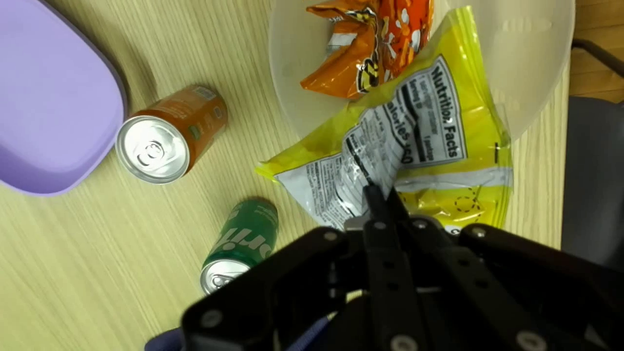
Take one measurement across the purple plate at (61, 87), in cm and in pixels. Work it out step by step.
Physical span ≈ 17.0 cm
Edge pixels: (63, 18), (63, 192)
Apparent span = 192 − 18 = 174 px
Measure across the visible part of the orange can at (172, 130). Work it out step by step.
Physical span ≈ 5.5 cm
Edge pixels: (158, 102), (191, 168)
Apparent span = √((191 − 158)² + (168 − 102)²) = 74 px
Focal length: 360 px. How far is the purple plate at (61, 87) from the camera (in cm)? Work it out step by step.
Depth = focal length × physical span / apparent span = 360 × 17.0 / 174 = 35.2 cm
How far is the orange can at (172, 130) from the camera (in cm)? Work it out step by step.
Depth = focal length × physical span / apparent span = 360 × 5.5 / 74 = 26.8 cm
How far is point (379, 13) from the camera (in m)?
0.271
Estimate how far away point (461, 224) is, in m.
0.162
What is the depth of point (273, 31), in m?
0.250
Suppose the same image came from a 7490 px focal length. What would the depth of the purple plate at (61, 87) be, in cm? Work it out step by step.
Depth = focal length × physical span / apparent span = 7490 × 17.0 / 174 = 731.8 cm
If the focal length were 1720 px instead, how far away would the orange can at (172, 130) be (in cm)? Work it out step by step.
Depth = focal length × physical span / apparent span = 1720 × 5.5 / 74 = 127.8 cm
